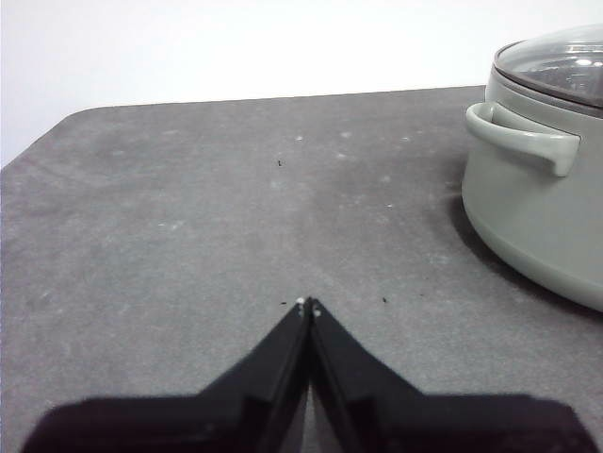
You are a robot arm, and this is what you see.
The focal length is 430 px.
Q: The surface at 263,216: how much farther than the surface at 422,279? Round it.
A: 3 inches
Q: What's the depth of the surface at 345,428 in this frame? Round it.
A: 3 inches
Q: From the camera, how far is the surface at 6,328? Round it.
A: 12 inches
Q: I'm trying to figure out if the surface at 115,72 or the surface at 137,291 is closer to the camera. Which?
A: The surface at 137,291
